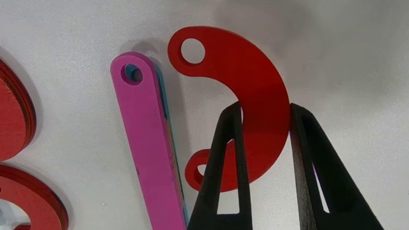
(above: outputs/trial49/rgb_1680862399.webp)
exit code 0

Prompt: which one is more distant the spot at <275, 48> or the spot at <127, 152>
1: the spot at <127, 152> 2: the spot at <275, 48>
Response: 1

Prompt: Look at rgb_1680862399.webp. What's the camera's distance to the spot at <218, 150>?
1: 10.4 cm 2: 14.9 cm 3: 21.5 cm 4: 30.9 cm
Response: 1

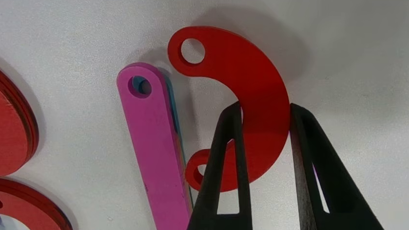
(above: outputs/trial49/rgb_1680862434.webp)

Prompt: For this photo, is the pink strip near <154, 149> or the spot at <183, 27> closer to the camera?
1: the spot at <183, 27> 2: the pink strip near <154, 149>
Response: 1

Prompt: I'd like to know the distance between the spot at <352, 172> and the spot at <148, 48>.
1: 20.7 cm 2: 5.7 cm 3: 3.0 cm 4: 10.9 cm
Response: 4

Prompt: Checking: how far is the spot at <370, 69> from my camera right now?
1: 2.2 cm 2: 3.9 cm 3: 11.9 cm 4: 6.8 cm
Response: 3

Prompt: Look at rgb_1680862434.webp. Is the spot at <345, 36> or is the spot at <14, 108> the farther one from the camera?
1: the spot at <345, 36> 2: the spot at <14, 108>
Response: 2

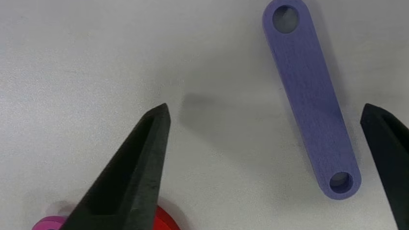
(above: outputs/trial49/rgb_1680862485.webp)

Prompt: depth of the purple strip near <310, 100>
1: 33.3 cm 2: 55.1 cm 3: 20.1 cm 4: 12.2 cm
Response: 4

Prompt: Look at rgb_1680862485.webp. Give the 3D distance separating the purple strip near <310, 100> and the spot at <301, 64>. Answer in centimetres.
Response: 1.5 cm

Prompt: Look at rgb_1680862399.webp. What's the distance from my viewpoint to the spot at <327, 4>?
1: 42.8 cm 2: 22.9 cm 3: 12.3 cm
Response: 3

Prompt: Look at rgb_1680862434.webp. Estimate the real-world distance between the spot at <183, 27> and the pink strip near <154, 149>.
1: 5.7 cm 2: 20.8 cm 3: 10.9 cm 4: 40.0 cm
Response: 1

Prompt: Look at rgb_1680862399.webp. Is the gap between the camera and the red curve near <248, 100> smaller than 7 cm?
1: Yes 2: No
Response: 2

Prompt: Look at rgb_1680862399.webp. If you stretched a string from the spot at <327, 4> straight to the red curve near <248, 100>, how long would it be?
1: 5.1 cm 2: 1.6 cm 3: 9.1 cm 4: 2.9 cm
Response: 1

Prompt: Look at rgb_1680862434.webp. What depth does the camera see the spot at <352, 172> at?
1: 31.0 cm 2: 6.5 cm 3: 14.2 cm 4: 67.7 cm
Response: 3

